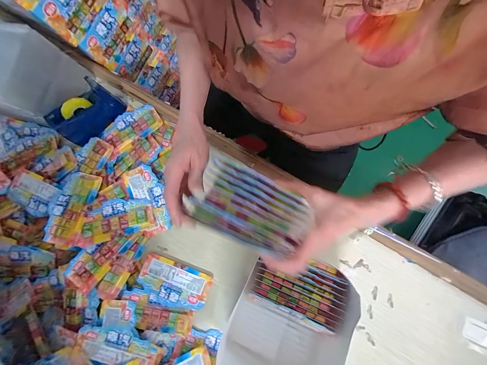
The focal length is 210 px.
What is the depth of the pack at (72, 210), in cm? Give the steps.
Edge pixels: (86, 173), (56, 247)
True size ≈ 16.1 cm
Apparent size = √((86 - 56)² + (247 - 173)²) = 80 px
Distance = focal length × true size / apparent size = 210 × 16.1 / 80 = 42.3 cm
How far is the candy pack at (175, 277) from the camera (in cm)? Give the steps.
Edge pixels: (139, 272), (206, 297)
True size ≈ 14.2 cm
Apparent size = √((206 - 139)² + (297 - 272)²) = 72 px
Distance = focal length × true size / apparent size = 210 × 14.2 / 72 = 41.4 cm
